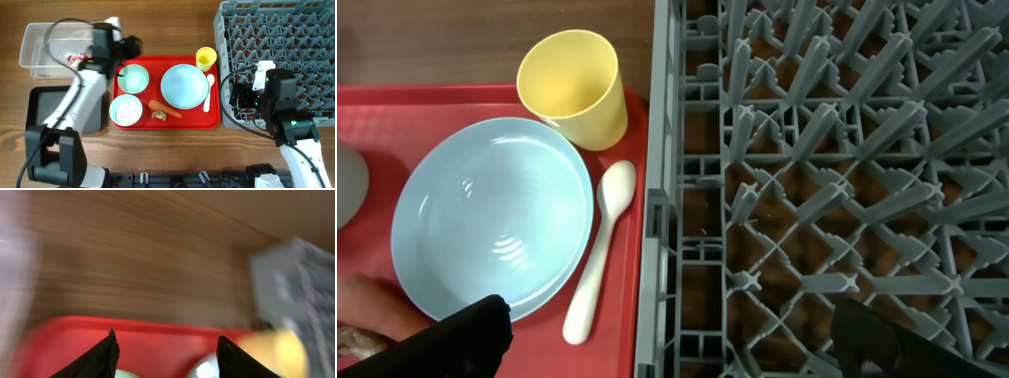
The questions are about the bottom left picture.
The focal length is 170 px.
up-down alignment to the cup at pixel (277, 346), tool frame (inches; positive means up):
-5
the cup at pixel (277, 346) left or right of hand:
right
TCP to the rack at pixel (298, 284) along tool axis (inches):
9
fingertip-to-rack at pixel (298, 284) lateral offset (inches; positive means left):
-10
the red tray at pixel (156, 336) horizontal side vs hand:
left
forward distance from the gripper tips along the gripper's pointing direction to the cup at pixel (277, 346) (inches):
5
